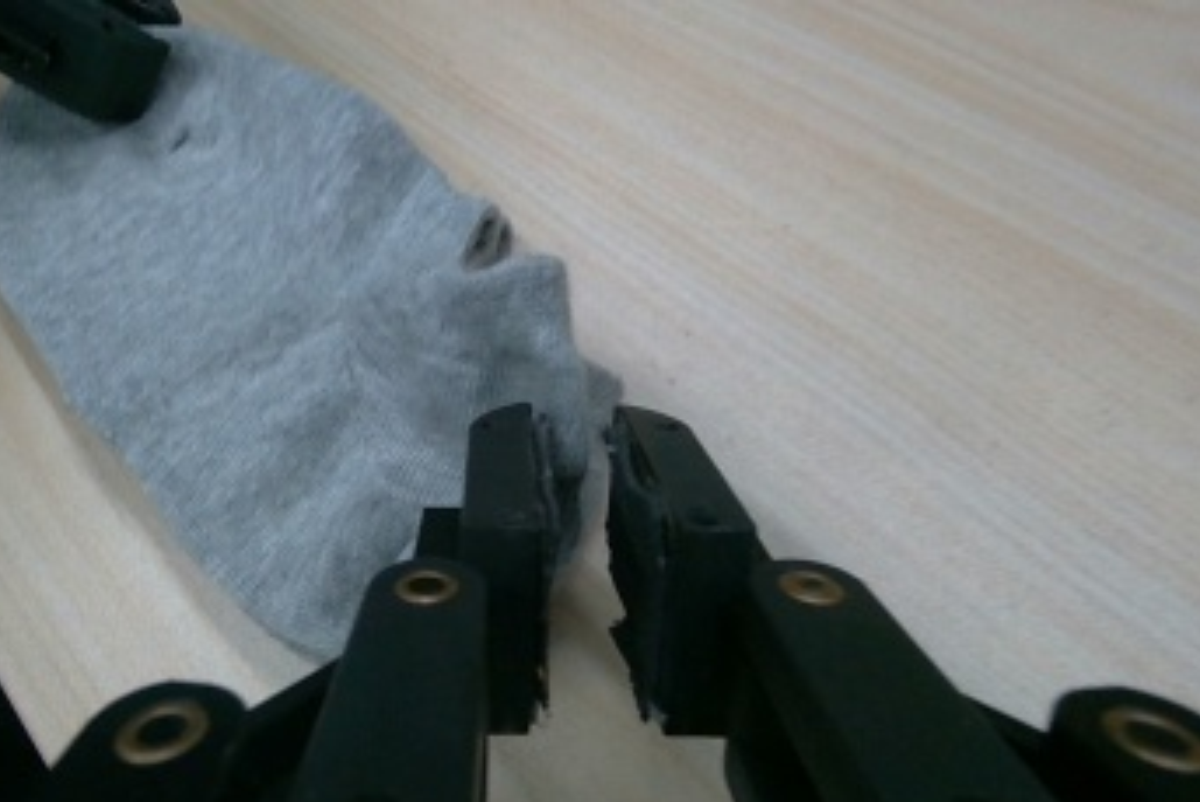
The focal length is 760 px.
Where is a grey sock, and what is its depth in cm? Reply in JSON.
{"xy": [281, 309], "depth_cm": 14.1}
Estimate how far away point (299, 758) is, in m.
0.06
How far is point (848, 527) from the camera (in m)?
0.12
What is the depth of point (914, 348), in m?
0.14
